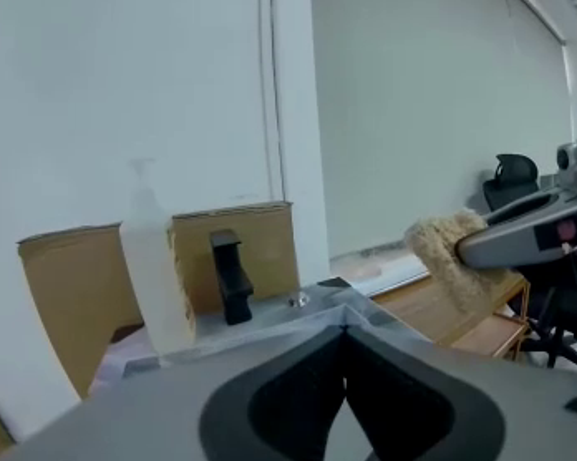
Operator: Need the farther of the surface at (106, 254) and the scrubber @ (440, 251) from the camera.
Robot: the surface at (106, 254)
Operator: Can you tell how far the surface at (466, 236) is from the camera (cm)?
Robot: 16.6 centimeters
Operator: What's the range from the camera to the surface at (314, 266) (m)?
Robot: 0.627 meters
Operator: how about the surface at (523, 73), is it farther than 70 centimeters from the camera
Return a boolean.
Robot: true
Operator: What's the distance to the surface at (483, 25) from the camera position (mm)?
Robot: 953 millimeters
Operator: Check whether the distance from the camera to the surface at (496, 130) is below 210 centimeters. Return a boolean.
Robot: true
